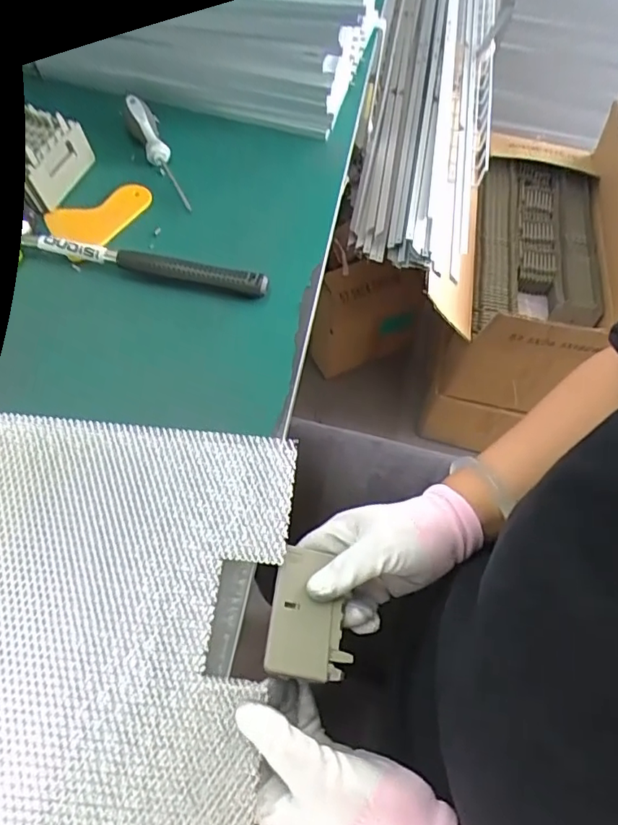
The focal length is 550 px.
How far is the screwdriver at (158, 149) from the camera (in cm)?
56.4
